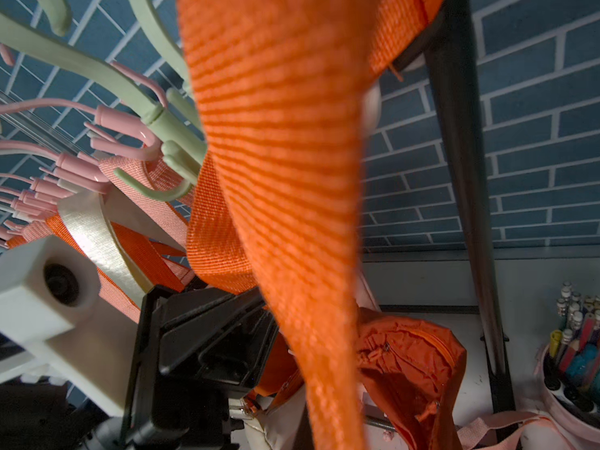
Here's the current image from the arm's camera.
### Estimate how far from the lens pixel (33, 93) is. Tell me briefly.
Measured from the camera, pixel (33, 93) is 58 cm away.

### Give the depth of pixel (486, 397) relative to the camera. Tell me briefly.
The range from the camera to pixel (486, 397) is 37 cm.

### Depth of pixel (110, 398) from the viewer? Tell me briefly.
The scene depth at pixel (110, 398) is 14 cm.

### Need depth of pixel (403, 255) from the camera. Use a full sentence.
From where the picture was taken, pixel (403, 255) is about 59 cm away.

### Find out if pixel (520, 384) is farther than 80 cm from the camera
Nope.

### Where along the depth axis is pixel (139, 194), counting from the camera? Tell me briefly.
The scene depth at pixel (139, 194) is 22 cm.

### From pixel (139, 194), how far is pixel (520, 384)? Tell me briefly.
The estimated distance from pixel (520, 384) to pixel (139, 194) is 52 cm.

